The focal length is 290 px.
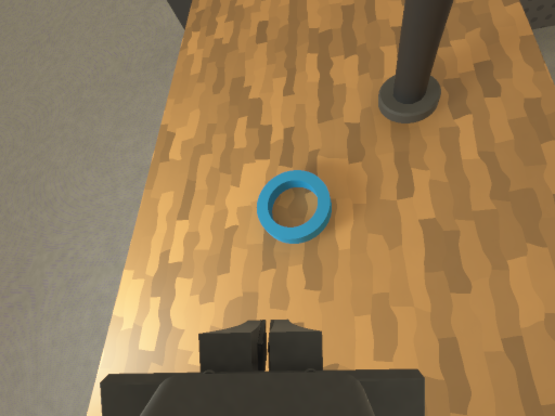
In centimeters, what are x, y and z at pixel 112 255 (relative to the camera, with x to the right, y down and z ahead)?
(-91.9, 26.2, 161.0)

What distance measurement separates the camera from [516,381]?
0.991ft

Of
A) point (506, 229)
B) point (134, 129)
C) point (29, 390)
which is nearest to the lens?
point (506, 229)

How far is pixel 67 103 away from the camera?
2.32m

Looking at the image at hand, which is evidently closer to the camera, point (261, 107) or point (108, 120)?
point (261, 107)

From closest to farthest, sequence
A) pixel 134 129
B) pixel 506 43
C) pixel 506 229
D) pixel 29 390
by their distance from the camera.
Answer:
pixel 506 229, pixel 506 43, pixel 29 390, pixel 134 129

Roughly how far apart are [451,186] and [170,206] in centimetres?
44.7

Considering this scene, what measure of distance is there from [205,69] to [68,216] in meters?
1.69

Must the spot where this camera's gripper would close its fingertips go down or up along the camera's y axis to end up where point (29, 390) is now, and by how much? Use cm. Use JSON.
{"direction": "down", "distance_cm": 83.6}

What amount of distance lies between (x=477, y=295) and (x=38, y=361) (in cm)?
196.8

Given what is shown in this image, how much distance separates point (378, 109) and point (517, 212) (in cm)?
24.2

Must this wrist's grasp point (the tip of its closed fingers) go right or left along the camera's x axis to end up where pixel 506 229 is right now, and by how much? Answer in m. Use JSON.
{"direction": "right", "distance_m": 0.288}

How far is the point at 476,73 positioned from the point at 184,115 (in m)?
0.53

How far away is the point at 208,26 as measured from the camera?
698 millimetres

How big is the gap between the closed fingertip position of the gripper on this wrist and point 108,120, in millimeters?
2390

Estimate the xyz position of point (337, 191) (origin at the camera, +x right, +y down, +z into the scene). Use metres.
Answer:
(0.091, -0.026, 0.440)

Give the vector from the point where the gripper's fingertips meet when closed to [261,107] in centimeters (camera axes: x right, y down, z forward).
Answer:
(-2.5, -25.5, 40.3)

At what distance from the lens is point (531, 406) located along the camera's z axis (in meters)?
0.29

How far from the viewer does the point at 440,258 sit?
0.37 m

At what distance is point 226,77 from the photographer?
2.001ft

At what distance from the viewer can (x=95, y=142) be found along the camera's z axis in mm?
2032

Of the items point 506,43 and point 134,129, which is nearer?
point 506,43

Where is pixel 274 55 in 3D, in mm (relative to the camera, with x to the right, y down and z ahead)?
(-6, -313, 594)

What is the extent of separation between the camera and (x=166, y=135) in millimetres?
591

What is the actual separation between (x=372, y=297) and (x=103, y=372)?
407mm

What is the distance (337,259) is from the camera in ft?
1.31

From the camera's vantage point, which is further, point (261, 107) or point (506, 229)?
point (261, 107)
